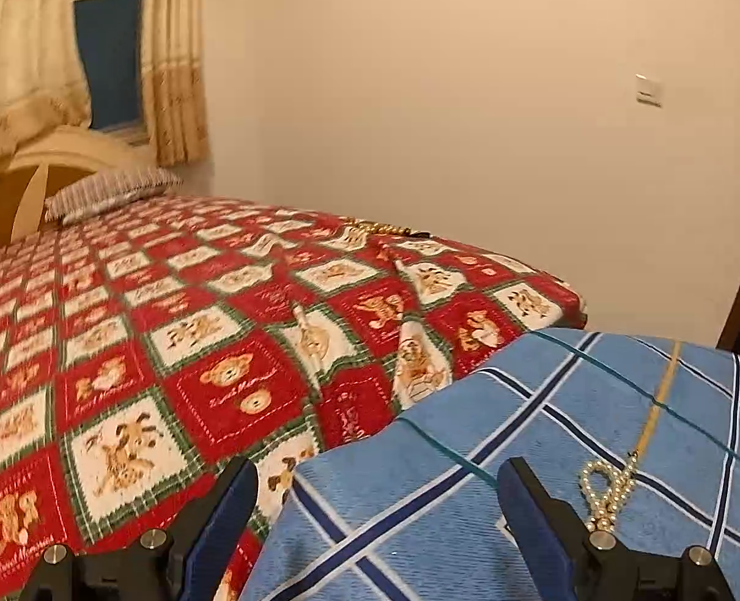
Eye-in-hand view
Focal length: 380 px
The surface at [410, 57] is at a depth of 133.8 centimeters.
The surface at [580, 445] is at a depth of 19.0 centimeters.
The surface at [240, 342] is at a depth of 29.0 centimeters.
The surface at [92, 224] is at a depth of 105.9 centimeters.
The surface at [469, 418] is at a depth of 20.5 centimeters.
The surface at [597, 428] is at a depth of 20.1 centimeters.
